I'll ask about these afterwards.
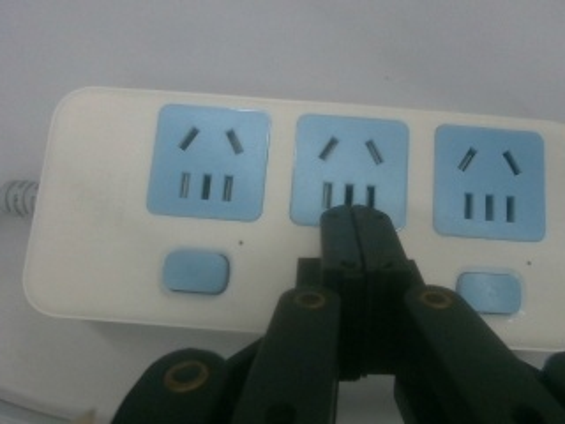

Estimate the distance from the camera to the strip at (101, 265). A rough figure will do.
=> About 11cm
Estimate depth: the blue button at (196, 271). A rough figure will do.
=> About 11cm
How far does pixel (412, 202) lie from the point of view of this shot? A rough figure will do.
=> About 11cm
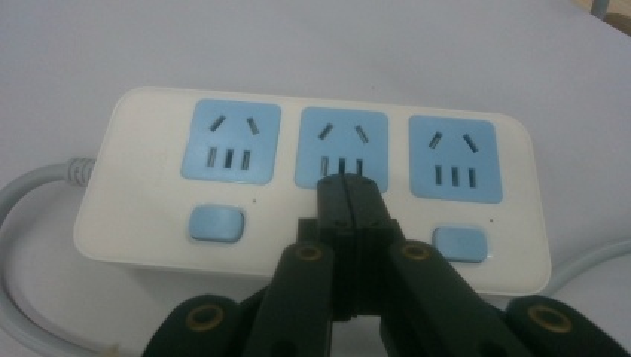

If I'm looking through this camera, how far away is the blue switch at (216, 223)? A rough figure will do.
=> About 11cm
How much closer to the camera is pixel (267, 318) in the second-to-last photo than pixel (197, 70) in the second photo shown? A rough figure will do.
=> 6cm
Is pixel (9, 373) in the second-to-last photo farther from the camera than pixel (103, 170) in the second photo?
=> Yes
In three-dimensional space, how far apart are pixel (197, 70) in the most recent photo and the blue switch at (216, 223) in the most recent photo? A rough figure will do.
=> About 9cm
